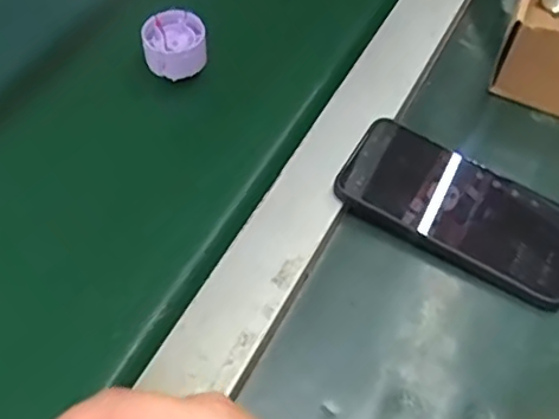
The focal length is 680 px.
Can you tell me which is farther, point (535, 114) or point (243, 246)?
point (535, 114)

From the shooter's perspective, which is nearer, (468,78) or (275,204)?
(275,204)

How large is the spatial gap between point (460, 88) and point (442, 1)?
3.56 inches

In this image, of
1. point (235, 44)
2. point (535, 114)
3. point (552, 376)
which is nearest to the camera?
point (552, 376)

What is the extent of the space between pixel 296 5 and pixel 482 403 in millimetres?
393

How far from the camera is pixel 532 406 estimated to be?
39.1 cm

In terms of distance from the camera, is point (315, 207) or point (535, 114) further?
point (535, 114)

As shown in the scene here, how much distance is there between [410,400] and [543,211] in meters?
0.163

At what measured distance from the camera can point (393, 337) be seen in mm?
411

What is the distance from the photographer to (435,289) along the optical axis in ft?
1.423

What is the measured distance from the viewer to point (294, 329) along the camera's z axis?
0.408 meters

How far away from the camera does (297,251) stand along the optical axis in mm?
434

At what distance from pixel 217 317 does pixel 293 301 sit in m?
0.049

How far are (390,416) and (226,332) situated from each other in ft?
0.346

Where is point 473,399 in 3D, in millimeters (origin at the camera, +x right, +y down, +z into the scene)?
(112, 110, 393)

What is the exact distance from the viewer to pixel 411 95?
1.679 ft

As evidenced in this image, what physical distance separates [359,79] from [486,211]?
149 millimetres

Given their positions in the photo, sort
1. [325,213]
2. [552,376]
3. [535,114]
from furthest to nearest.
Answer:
[535,114] > [325,213] > [552,376]

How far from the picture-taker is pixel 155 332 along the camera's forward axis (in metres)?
0.408

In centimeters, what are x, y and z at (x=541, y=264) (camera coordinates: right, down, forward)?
(16.9, 3.5, 43.5)

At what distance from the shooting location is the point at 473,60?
21.02 inches

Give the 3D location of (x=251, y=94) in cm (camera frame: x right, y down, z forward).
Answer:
(-2.6, -10.8, 63.1)

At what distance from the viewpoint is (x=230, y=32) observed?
0.618 metres
